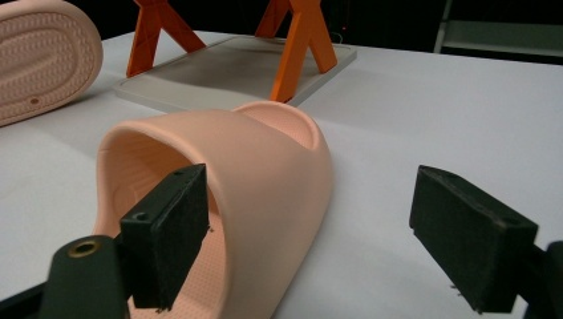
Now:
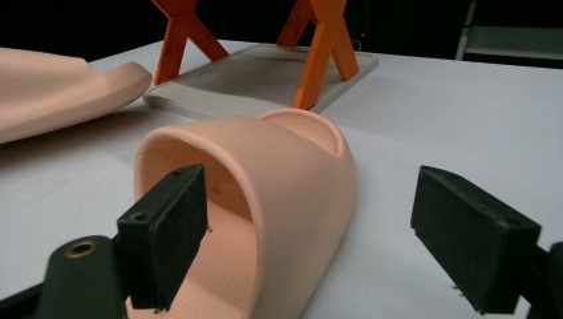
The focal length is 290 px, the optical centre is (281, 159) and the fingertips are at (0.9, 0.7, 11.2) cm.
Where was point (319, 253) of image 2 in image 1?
[294, 247]
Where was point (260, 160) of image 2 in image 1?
[231, 154]
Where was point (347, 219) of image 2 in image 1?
[322, 213]
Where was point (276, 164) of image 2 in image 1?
[247, 158]
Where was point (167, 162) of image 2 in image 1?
[133, 158]
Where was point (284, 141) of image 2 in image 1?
[256, 135]
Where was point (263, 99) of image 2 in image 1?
[240, 91]
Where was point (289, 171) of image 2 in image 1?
[261, 165]
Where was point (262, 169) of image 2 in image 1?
[232, 164]
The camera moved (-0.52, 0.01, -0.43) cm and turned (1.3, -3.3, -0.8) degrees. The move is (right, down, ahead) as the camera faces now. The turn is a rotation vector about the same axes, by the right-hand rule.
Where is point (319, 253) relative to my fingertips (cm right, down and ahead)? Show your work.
Same point in image 1: (294, 247)
Lens distortion: small
With the camera's turn undone = (294, 247) rotated by (-1.3, 3.3, 0.8) degrees = (310, 255)
Parallax in x = 310 - 319 = -9 px, too small to triangulate
Depth ~ 14.0 cm
Right of the camera = (x - centre x) * depth / focal length = (319 - 281) * 14.0 / 290 = 1.8 cm
Down from the camera = (y - centre y) * depth / focal length = (253 - 159) * 14.0 / 290 = 4.5 cm
Offset = (right, down, depth) - fingertips = (1.8, 4.5, 14.0) - (0.9, 0.7, 11.2) = (0.9, 3.8, 2.8) cm
If I closed now, would that point be between the fingertips? no
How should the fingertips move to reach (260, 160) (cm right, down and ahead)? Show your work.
Same point in image 1: (231, 154)
Lens distortion: small
With the camera's turn undone = (231, 154) rotated by (-1.3, 3.3, 0.8) degrees = (248, 160)
Parallax in x = 248 - 260 = -12 px
Pixels from centre = 248 - 281 = -33 px
Depth = (focal length * move right - pixels from centre * move ahead) / parallax = (290 * (-0.52) - (-33) * (-0.43)) / (-12) = (-150.8 - 14.19) / (-12) = -164.99 / (-12) = 13.7 cm
Right of the camera = (x - centre x) * depth / focal length = (260 - 281) * 13.7 / 290 = -1.0 cm
Down from the camera = (y - centre y) * depth / focal length = (160 - 159) * 13.7 / 290 = 0.0 cm
Offset = (right, down, depth) - fingertips = (-1.0, 0.0, 13.7) - (0.9, 0.7, 11.2) = (-1.9, -0.7, 2.5) cm
If I closed now, would that point be between the fingertips? no
